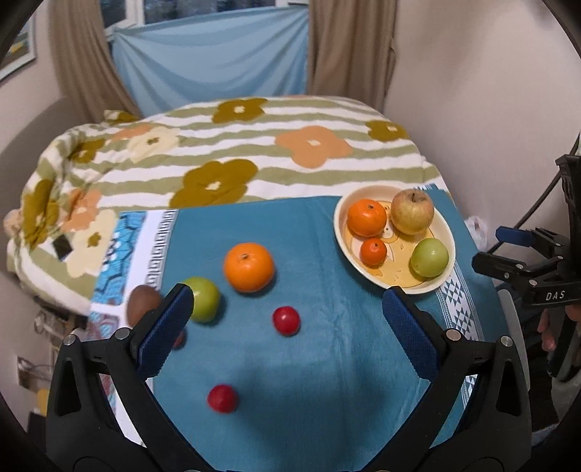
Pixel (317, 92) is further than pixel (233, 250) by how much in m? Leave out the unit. 1.00
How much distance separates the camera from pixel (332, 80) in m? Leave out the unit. 1.18
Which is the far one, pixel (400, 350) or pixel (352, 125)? pixel (352, 125)
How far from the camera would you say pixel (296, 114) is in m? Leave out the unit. 0.95
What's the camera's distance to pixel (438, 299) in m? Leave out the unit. 0.26
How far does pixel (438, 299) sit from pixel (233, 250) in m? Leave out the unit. 0.29
